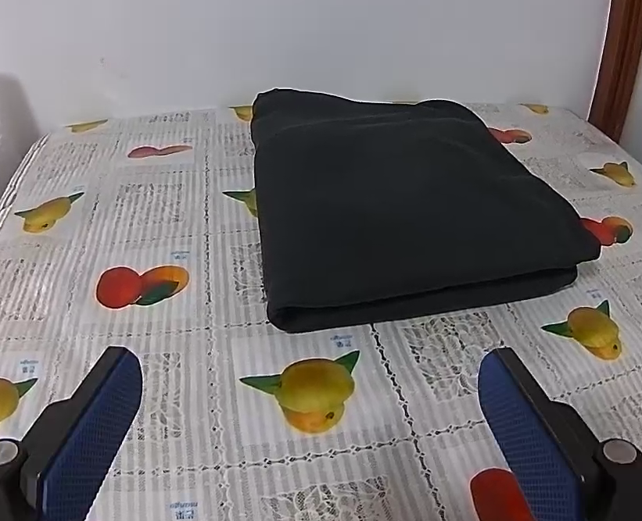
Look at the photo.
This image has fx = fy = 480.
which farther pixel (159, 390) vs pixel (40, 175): pixel (40, 175)
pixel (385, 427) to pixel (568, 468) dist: 23.4cm
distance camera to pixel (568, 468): 7.0cm
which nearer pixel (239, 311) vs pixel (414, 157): pixel (239, 311)
